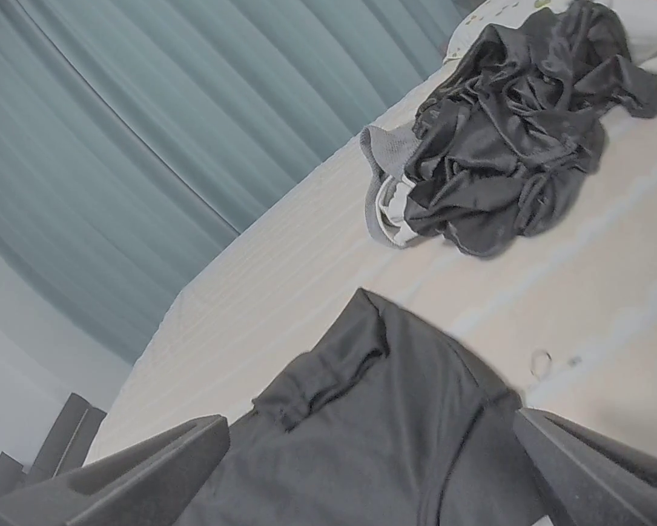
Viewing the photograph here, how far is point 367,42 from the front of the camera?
46.56 inches

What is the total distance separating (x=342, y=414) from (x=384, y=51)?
1.45 meters

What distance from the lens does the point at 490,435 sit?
14.4 cm

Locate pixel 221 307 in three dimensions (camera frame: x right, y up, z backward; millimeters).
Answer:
(-258, -106, -740)

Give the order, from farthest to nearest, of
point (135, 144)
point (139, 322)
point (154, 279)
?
point (139, 322) → point (154, 279) → point (135, 144)

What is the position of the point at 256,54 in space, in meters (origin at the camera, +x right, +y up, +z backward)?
(-0.334, 0.909, -1.221)

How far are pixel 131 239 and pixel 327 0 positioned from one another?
1.63 m

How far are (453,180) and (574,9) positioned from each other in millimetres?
234

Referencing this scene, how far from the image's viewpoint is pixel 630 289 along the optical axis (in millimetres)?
136

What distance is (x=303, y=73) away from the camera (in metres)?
1.26

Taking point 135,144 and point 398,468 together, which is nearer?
point 398,468

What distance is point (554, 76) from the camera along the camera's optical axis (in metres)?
0.23

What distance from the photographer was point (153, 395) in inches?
26.20

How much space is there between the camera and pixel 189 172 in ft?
4.95

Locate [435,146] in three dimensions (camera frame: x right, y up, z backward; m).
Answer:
(0.096, 0.107, -0.265)

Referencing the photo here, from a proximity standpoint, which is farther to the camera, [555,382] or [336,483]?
[336,483]

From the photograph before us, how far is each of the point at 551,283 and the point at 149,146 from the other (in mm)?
1751

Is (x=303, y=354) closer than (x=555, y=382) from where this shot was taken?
No

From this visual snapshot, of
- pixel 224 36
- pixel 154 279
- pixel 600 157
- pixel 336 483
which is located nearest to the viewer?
pixel 336 483

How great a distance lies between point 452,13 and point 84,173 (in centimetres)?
205.8

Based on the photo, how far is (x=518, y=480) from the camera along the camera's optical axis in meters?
0.12

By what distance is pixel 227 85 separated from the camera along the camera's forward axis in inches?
50.85

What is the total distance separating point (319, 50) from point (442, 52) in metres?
0.56
